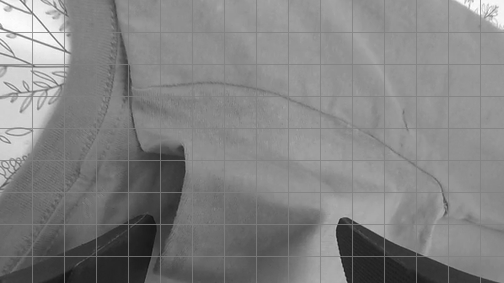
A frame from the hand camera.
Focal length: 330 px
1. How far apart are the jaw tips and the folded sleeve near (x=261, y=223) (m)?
0.011
